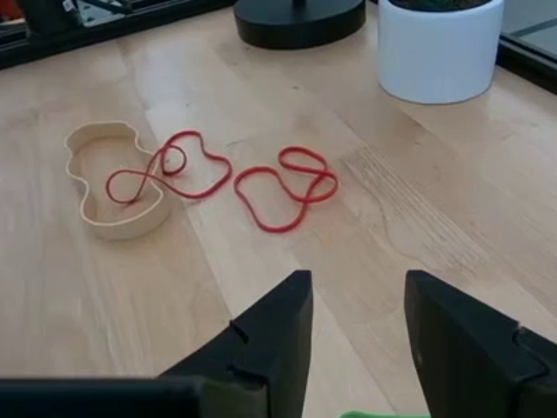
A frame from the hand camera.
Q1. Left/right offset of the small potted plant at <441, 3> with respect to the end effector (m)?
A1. Right by 0.089 meters

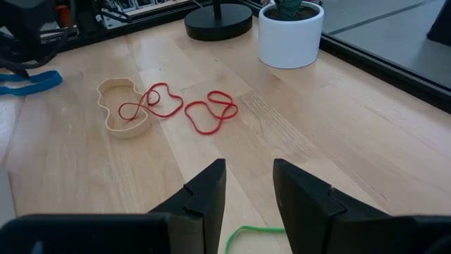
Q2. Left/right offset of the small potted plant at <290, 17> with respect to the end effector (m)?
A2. Right by 0.085 meters

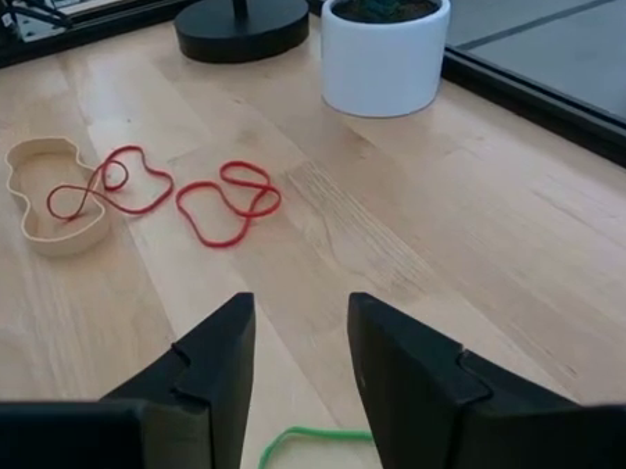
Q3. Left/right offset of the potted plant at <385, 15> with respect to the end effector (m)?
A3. Right by 0.088 meters

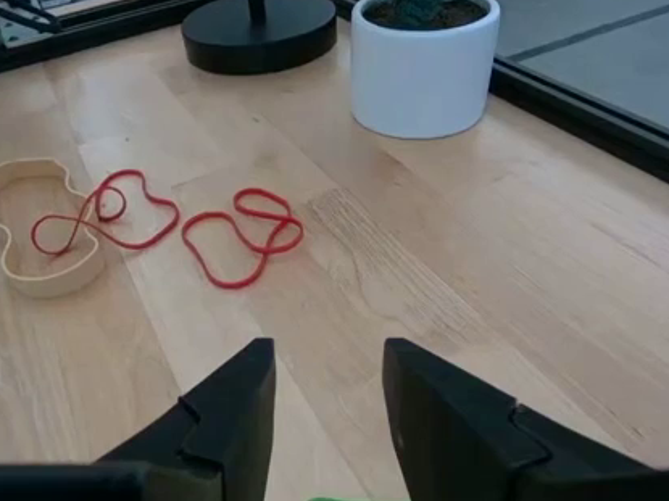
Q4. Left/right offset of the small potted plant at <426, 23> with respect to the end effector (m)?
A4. Right by 0.088 meters

